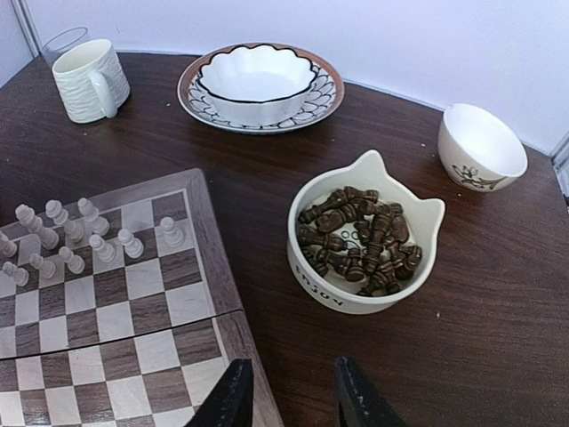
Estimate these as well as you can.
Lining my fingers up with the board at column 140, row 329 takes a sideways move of 4 inches left.
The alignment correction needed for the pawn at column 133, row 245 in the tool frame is 5 inches left and 1 inch down.
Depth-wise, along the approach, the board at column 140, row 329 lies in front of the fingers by 3 inches.
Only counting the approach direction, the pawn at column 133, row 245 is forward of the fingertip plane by 5 inches.
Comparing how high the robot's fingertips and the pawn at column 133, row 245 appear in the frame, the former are lower.
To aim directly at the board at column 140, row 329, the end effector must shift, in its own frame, down.
